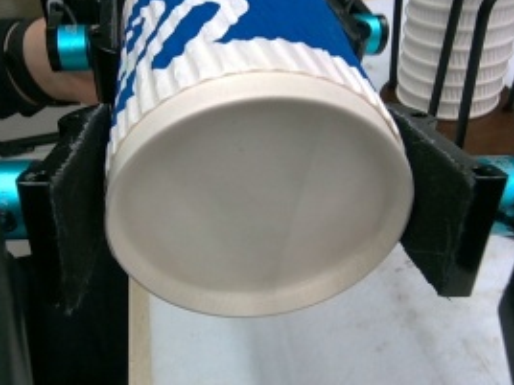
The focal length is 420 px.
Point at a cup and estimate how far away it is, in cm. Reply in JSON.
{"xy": [257, 198], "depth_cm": 7.8}
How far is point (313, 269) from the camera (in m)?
0.089
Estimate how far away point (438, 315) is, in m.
0.223
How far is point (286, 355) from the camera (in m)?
0.220
